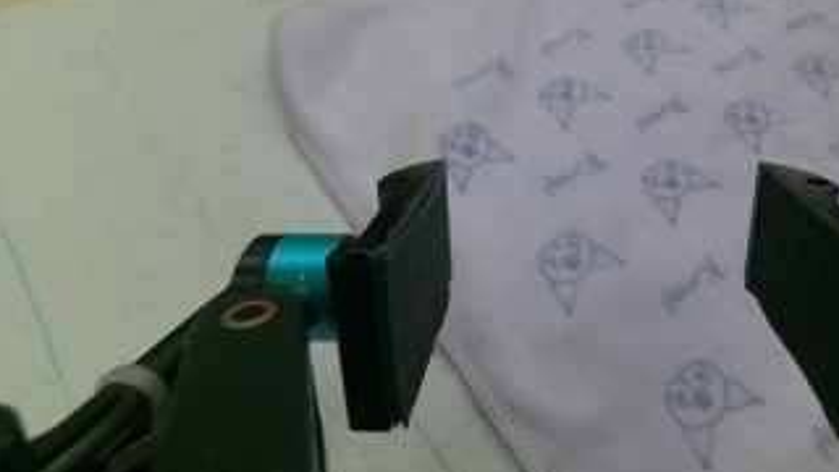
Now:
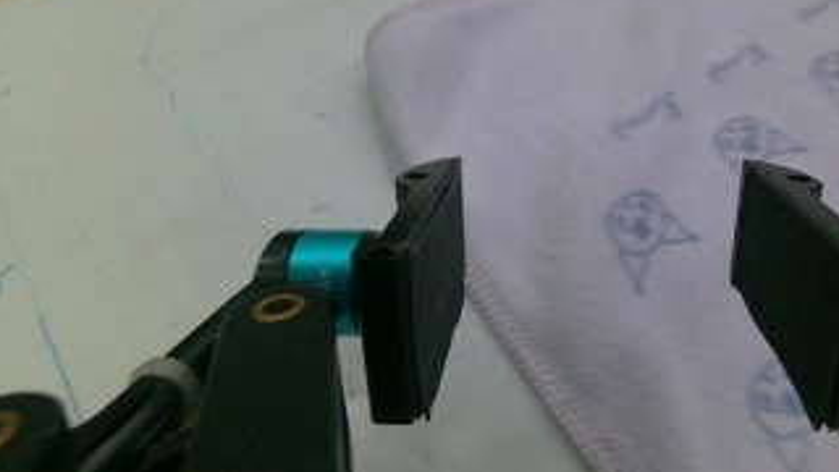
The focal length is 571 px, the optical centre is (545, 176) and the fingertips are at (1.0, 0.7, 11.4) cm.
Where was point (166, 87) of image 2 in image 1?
[113, 72]
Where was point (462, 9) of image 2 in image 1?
[348, 7]
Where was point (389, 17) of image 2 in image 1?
[287, 11]
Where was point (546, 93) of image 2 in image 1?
[411, 65]
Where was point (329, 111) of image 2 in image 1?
[240, 84]
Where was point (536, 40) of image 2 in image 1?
[407, 29]
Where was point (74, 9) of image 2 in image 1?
[42, 21]
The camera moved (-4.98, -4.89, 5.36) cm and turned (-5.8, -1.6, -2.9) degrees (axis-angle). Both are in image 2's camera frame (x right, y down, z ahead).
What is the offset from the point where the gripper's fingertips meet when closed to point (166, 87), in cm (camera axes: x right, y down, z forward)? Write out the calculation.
In image 1: (113, 72)
Lens distortion: small
Without the rotation = (113, 72) rotated by (5.8, 1.6, 2.9) degrees = (134, -8)
Parallax in y = -8 - 87 = -95 px
Pixels from centre = -8 - 176 = -184 px
Depth = (focal length * move down - pixels from centre * move ahead) / parallax = (571 * (-4.89) - (-184) * 5.36) / (-95) = (-2792.19 - (-986.24)) / (-95) = -1805.95 / (-95) = 19.0 cm
Right of the camera ~ -12.8 cm
Down from the camera ~ -3.0 cm
Offset = (right, down, depth) - fingertips = (-12.8, -3.0, 19.0) - (1.0, 0.7, 11.4) = (-13.8, -3.7, 7.6) cm
Is that point where the fingertips would close? no
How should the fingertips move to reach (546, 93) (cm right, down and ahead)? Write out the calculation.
In image 1: (411, 65)
Lens distortion: small
Without the rotation = (411, 65) rotated by (5.8, 1.6, 2.9) degrees = (432, -2)
Parallax in x = 432 - 546 = -114 px
Pixels from centre = 432 - 545 = -113 px
Depth = (focal length * move right - pixels from centre * move ahead) / parallax = (571 * (-4.98) - (-113) * 5.36) / (-114) = (-2843.58 - (-605.68)) / (-114) = -2237.9 / (-114) = 19.6 cm
Right of the camera = (x - centre x) * depth / focal length = (546 - 545) * 19.6 / 571 = 0.0 cm
Down from the camera = (y - centre y) * depth / focal length = (93 - 176) * 19.6 / 571 = -2.8 cm
Offset = (right, down, depth) - fingertips = (0.0, -2.8, 19.6) - (1.0, 0.7, 11.4) = (-1.0, -3.5, 8.2) cm
Is that point where the fingertips would close? no
